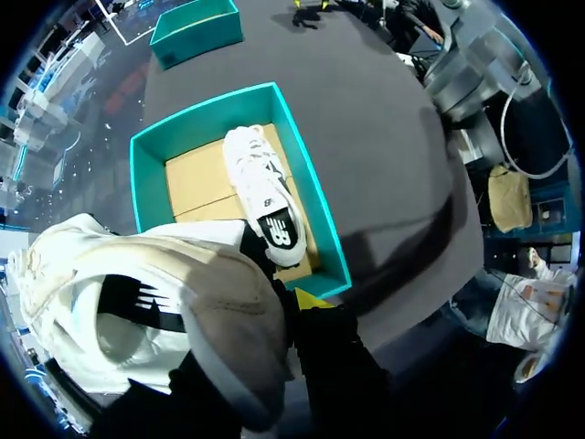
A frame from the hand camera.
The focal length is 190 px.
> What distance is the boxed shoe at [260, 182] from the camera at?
The camera is 30.9 cm from the boxed shoe at [260, 182].
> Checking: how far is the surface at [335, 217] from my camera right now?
It's 41.1 cm away.
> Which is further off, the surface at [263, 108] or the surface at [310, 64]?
The surface at [310, 64].
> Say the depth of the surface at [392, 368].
It's 111.0 cm away.
